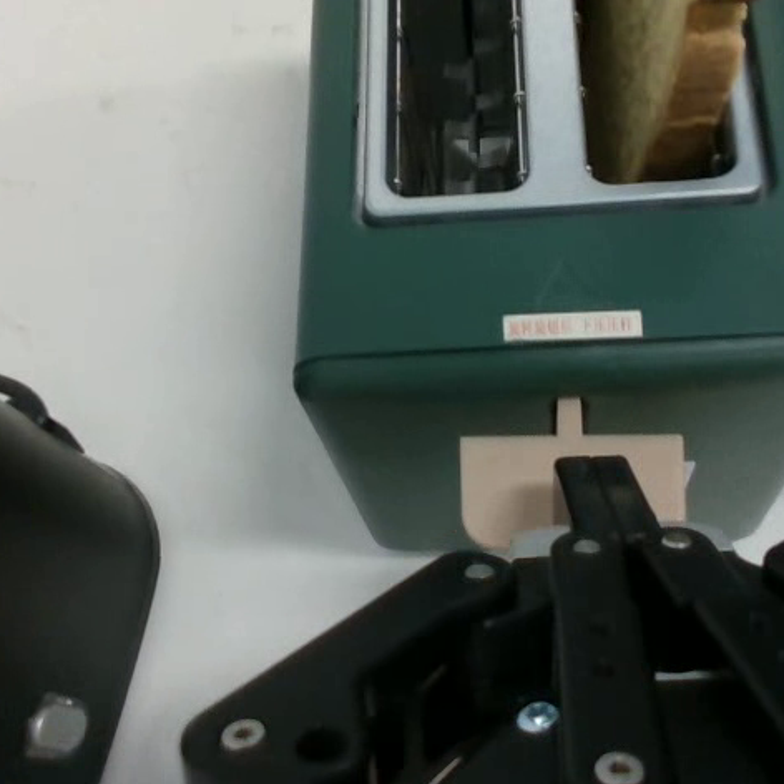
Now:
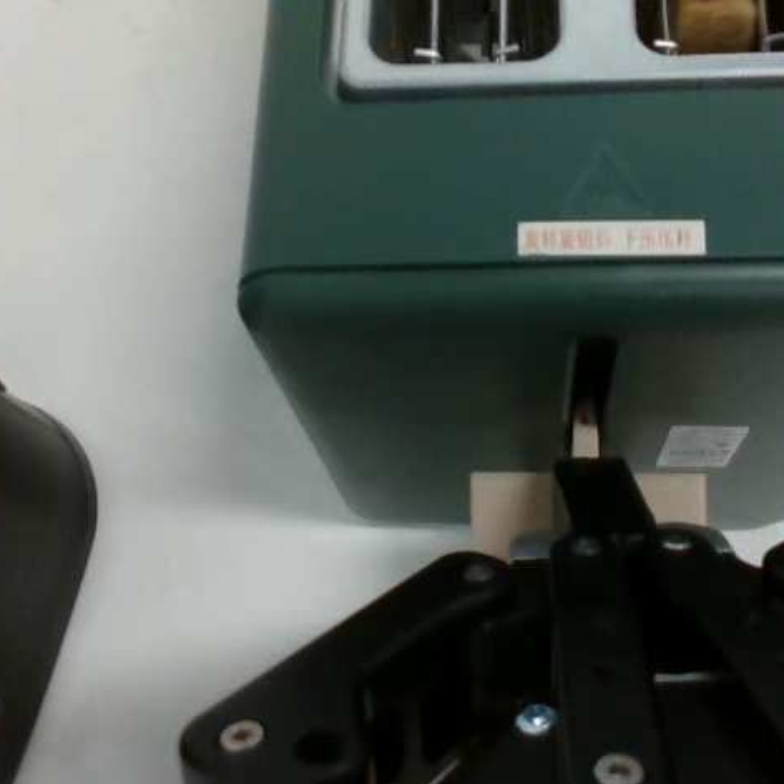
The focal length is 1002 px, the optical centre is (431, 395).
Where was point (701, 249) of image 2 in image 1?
[639, 332]
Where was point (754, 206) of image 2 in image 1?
[679, 298]
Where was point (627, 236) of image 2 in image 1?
[583, 324]
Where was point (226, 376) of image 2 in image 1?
[265, 431]
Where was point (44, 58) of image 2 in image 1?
[95, 161]
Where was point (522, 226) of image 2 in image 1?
[506, 318]
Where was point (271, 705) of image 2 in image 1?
on the gripper
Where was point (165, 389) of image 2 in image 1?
[213, 444]
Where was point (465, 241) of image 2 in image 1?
[464, 331]
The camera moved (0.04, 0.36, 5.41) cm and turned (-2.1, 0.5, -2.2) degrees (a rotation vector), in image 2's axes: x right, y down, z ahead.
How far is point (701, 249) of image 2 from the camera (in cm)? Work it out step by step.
Same point in image 1: (639, 332)
Lens distortion: small
Corrected for the turn = (639, 332) rotated by (2.1, -0.5, 2.2) degrees = (633, 303)
Parallax in x = 633 − 701 = -68 px
Pixels from centre = 633 − 431 = 202 px
Depth = (focal length × move right − pixels from centre × move ahead) / parallax = (1002 × 0.04 − 202 × 5.41) / (-68) = (40.08 − 1092.82) / (-68) = -1052.74 / (-68) = 15.5 cm
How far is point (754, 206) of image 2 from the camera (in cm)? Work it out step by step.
Same point in image 1: (679, 298)
Lens distortion: small
Corrected for the turn = (679, 298) rotated by (2.1, -0.5, 2.2) degrees = (675, 271)
Parallax in x = 675 − 754 = -79 px
Pixels from centre = 675 − 431 = 244 px
Depth = (focal length × move right − pixels from centre × move ahead) / parallax = (1002 × 0.04 − 244 × 5.41) / (-79) = (40.08 − 1320.04) / (-79) = -1279.96 / (-79) = 16.2 cm
